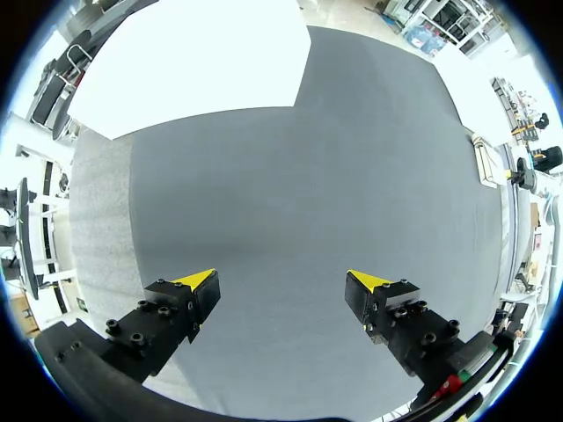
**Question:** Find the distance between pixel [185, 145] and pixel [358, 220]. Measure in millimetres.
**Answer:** 307 millimetres

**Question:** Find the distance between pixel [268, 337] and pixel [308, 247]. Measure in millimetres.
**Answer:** 168 millimetres

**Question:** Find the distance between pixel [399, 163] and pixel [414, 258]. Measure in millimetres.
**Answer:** 187 millimetres

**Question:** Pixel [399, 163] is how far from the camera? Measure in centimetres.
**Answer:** 30 centimetres

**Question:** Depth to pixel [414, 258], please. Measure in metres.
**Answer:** 0.29 metres

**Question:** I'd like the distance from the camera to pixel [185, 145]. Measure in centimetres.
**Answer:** 26 centimetres

